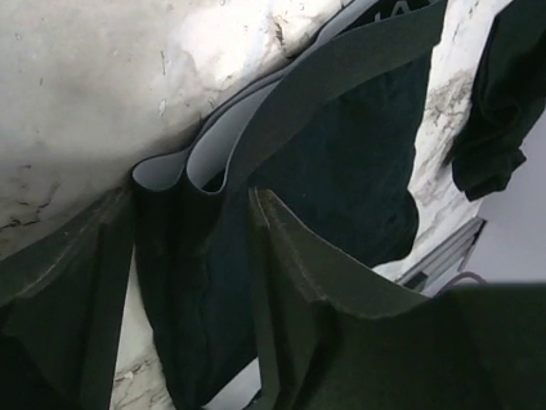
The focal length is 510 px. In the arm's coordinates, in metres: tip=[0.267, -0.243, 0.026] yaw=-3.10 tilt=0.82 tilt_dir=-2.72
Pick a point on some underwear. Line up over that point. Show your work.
Underwear: at (350, 159)
Going straight down, the gripper lands at: (184, 198)
Offset right in the image ~ 0.109 m
Offset up in the image ~ -0.047 m (measured in the arm's xy plane; from this camera angle, the point appears above the landing spot)
Image right, in the arm's axes = (cos(yaw), sin(yaw)) = (cos(-3.10), sin(-3.10)) = (-0.999, -0.042)
Image up, in the arm's axes = (-sin(yaw), cos(yaw)) = (0.042, -0.999)
Move = offset right * image right + offset up * image up = 0.109 * (-0.999, -0.042) + (-0.047) * (0.042, -0.999) = (-0.111, 0.042) m
Goal = tip + move = (0.267, -0.243) + (-0.111, 0.042) = (0.156, -0.201) m
Distance to move = sqrt((-0.111)**2 + 0.042**2) = 0.119 m
Lined up already (within 0.02 m)? 0.119 >= 0.02, so no
